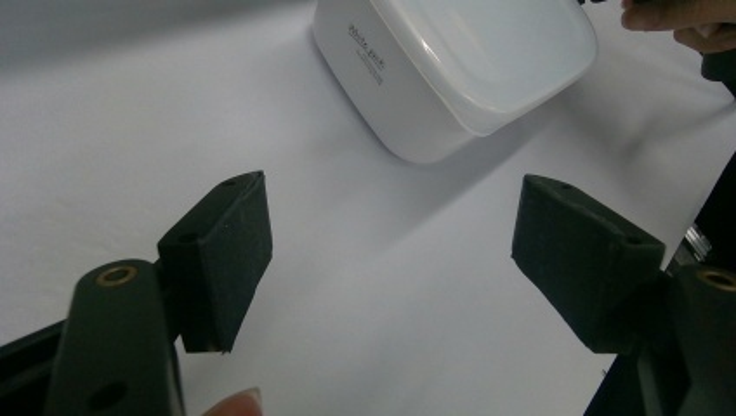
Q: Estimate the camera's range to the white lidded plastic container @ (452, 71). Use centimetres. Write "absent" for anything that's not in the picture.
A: 14.3
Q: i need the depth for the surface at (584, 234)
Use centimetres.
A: 8.2
